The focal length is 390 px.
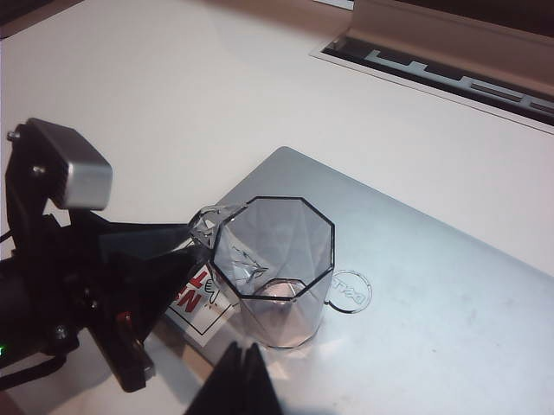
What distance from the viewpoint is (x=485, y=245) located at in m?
0.355

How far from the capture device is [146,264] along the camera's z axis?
0.243 m

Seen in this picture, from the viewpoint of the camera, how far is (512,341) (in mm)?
301

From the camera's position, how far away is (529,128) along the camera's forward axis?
1.562ft

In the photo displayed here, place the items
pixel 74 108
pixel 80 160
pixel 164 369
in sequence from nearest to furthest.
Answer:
pixel 80 160 → pixel 164 369 → pixel 74 108

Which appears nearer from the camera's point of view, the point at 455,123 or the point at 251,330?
the point at 251,330

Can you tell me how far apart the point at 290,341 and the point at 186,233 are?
11.8 cm

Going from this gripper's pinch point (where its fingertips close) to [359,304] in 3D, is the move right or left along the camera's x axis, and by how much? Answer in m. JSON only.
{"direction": "right", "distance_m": 0.074}

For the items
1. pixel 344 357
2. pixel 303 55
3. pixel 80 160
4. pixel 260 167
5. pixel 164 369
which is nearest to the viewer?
pixel 80 160

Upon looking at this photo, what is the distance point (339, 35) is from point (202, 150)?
0.324m

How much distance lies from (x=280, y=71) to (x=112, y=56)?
28.1 cm

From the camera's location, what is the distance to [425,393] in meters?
0.283

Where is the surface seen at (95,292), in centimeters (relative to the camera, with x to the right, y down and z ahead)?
(-10.2, 4.7, 21.6)

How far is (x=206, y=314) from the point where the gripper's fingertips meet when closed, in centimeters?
24.8

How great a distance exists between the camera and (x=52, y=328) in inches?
8.44

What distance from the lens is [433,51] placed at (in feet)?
1.947

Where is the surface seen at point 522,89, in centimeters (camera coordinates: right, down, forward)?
(32.1, -15.6, 52.8)

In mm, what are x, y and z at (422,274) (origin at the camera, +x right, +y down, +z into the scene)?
(122, 59, 341)

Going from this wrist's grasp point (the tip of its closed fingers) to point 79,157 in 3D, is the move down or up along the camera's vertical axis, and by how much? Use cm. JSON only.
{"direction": "up", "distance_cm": 6.0}

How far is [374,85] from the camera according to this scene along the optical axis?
55.1 centimetres

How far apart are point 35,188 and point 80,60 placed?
0.554m

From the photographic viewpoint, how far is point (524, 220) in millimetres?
393

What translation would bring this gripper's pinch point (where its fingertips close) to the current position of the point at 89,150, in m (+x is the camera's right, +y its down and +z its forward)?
(-0.086, -0.065, 0.098)

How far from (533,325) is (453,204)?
141mm

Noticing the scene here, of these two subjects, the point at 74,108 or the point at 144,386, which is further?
the point at 74,108

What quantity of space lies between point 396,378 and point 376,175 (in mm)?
223

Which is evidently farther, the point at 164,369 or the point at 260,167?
the point at 260,167
